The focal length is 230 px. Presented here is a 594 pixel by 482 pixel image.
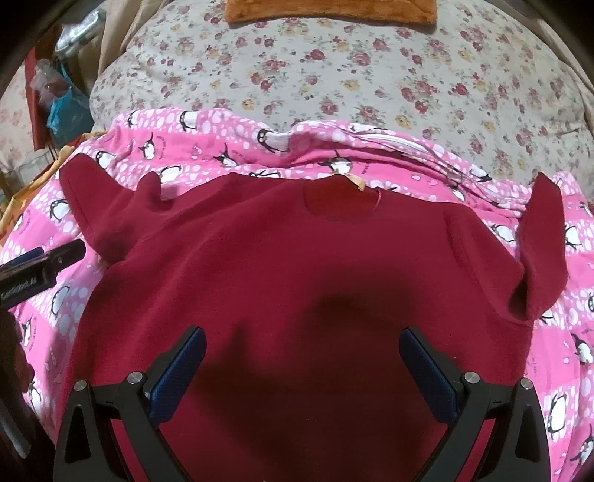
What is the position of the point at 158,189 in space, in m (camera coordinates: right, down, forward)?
(-0.181, -0.095, 0.245)

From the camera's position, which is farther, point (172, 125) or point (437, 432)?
point (172, 125)

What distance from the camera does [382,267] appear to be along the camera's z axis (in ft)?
0.60

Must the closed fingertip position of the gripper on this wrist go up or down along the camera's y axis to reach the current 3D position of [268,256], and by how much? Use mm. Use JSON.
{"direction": "up", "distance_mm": 42}

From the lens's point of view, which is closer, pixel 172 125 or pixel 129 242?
pixel 129 242

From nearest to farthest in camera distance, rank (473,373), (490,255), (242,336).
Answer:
(473,373) → (242,336) → (490,255)

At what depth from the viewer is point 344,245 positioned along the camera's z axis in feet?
0.65

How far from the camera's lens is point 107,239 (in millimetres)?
204

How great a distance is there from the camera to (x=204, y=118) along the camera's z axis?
312mm

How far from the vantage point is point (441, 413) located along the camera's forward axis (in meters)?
0.06

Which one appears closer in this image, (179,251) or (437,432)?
(437,432)

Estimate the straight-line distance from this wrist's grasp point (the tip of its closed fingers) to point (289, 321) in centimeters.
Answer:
2.3

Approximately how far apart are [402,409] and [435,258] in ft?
0.45

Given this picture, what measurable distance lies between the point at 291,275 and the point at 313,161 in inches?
8.65

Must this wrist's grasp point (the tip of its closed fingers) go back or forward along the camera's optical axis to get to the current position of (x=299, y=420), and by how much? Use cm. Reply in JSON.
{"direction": "back", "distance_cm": 1.9}

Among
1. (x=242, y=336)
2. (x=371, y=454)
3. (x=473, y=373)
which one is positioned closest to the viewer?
(x=473, y=373)

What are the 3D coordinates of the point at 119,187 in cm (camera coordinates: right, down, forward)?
(-33.4, -14.1, 31.2)

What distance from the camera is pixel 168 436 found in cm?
9.6

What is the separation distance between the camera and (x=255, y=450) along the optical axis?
3.83 inches

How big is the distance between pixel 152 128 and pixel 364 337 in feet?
1.68

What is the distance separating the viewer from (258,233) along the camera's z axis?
0.658 ft

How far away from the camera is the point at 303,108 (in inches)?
12.08

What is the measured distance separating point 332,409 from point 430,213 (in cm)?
23.3

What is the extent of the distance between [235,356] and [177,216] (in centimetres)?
15.3

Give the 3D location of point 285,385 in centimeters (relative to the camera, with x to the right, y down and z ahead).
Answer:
(-0.8, 7.4, 12.4)

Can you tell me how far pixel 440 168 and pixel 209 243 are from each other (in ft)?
1.04

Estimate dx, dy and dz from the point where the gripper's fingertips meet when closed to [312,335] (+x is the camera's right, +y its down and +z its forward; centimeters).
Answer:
(0.8, 1.1, 1.6)
